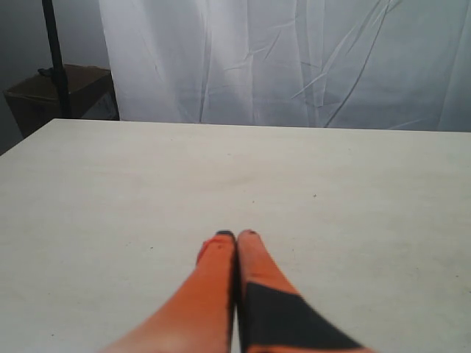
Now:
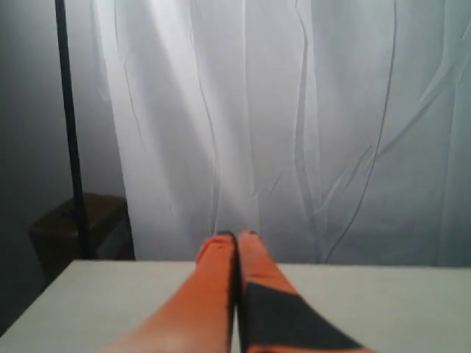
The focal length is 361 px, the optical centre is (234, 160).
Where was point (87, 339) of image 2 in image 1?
[68, 174]
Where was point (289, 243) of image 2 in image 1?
[283, 114]
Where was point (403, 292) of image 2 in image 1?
[401, 145]
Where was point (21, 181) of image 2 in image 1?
out of view
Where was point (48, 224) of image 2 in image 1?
[25, 89]
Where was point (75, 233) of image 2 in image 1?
[55, 97]
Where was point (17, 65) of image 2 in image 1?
out of view
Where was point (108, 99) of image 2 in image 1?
out of view
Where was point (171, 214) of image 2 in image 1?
[157, 77]
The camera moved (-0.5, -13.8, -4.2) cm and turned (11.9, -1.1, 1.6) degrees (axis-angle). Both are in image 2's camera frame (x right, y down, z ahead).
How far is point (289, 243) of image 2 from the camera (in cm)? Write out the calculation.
Same point in image 1: (283, 114)
Lens distortion: small
Without the rotation = (283, 114) rotated by (-11.9, 1.1, -1.6) degrees = (290, 188)
Parallax in y = 188 - 243 = -55 px
Pixels from centre = 188 - 160 = 28 px
Depth = (focal length × move down - pixels from centre × move ahead) / parallax = (361 × (-13.8) - 28 × (-4.2)) / (-55) = (-4981.8 - (-117.6)) / (-55) = -4864.2 / (-55) = 88.4 cm
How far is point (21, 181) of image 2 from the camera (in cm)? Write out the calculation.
Same point in image 1: out of view, so can't triangulate
Estimated depth ≈ 101.9 cm
